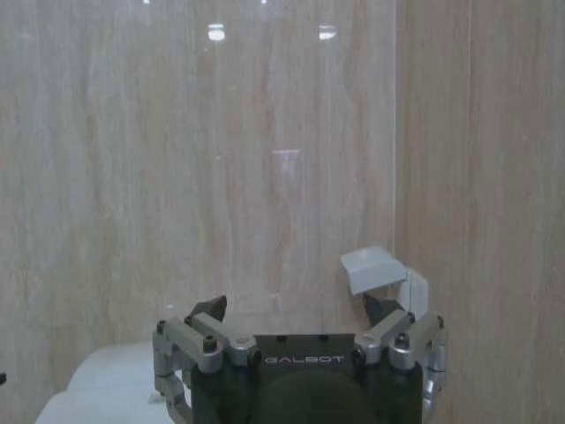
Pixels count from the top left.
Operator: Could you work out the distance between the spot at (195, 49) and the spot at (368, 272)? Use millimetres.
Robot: approximately 505mm
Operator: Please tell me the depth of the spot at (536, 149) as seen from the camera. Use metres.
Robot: approximately 0.317m
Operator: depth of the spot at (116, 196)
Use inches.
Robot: approximately 25.5in
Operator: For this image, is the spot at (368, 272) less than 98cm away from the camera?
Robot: yep
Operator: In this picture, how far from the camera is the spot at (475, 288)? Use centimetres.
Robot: approximately 41.5cm
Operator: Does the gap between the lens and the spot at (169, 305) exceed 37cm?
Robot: yep
